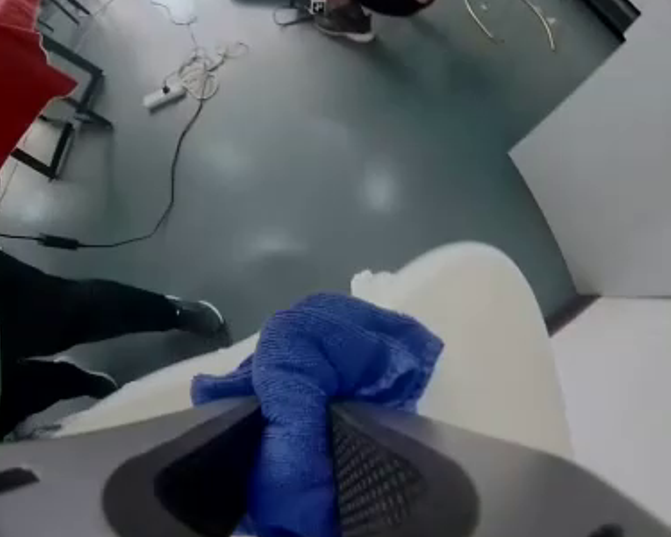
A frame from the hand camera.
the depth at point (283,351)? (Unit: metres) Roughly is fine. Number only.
0.10
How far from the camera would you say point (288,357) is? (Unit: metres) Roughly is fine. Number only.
0.10
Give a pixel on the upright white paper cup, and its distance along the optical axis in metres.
upright white paper cup not visible
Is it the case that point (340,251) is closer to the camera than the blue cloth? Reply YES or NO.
NO
